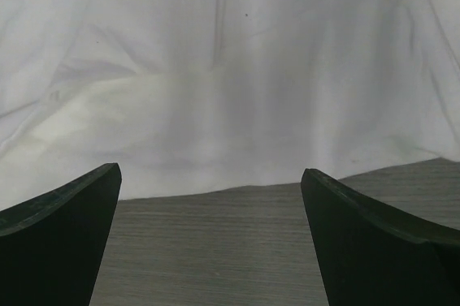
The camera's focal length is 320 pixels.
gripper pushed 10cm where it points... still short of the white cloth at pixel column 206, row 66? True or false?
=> False
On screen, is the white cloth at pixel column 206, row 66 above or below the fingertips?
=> Above
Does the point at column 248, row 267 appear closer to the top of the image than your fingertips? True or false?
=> False
